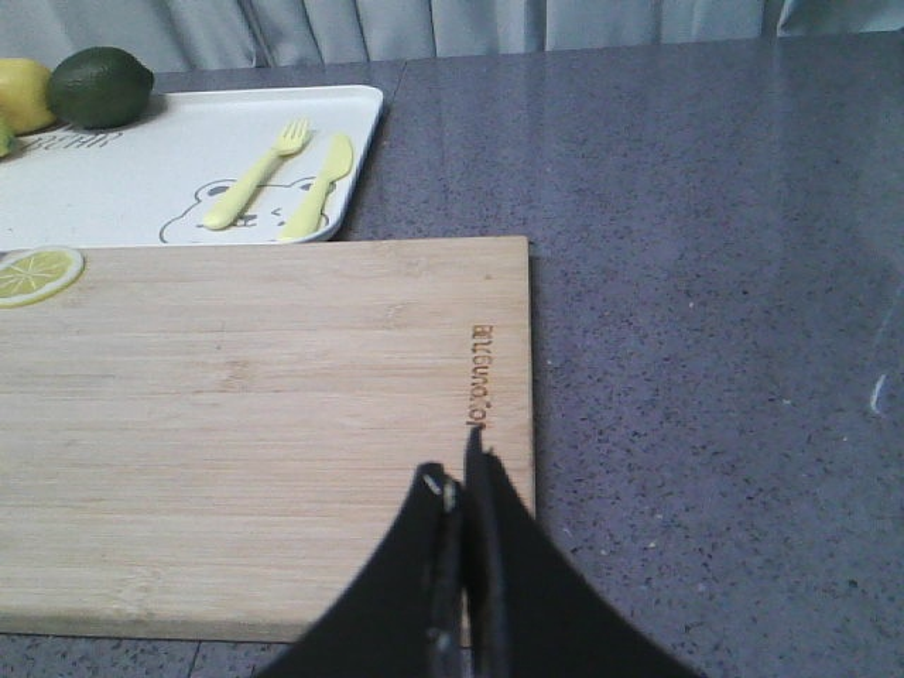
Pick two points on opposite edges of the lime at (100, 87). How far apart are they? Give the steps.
Physical span ≈ 6.6 cm
Edge pixels: (100, 47), (100, 127)
Span in the image = 127 − 47 = 80 px
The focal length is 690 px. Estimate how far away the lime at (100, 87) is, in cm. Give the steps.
Depth = focal length × physical span / span in the image = 690 × 6.6 / 80 = 56.9 cm
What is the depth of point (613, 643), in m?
0.065
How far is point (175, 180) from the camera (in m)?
0.536
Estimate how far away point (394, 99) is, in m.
0.645
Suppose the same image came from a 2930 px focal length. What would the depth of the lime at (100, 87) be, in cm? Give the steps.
Depth = focal length × physical span / span in the image = 2930 × 6.6 / 80 = 241.7 cm
